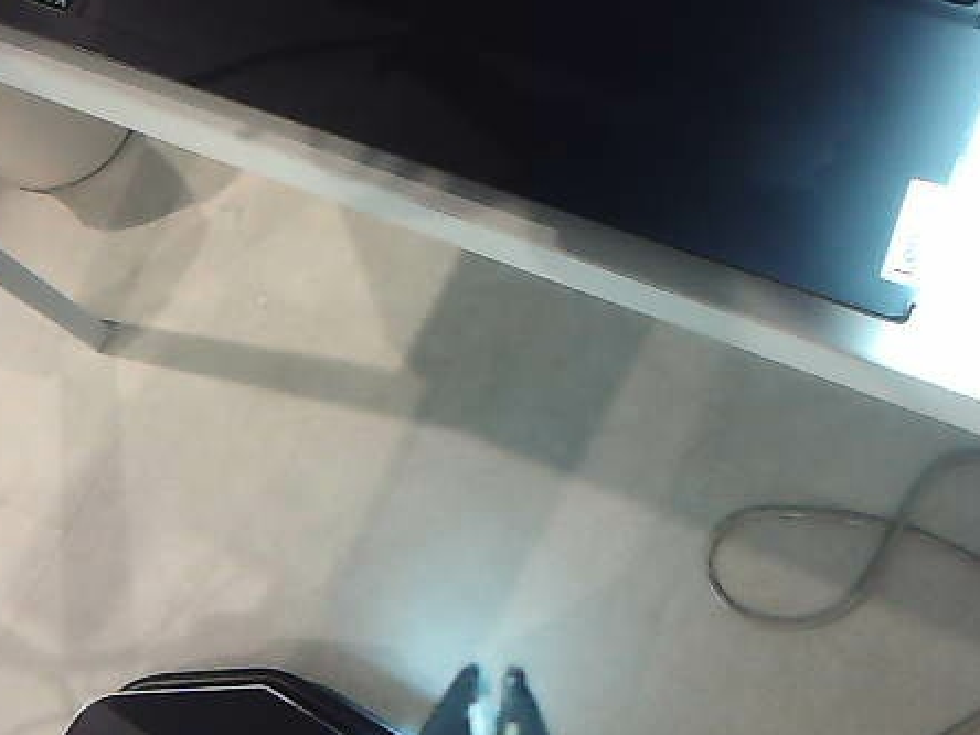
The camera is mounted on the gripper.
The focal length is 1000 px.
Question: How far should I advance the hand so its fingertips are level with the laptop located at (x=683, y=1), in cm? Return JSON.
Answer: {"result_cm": 24.3}

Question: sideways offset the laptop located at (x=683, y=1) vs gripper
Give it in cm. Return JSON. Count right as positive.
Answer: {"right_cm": 3.5}

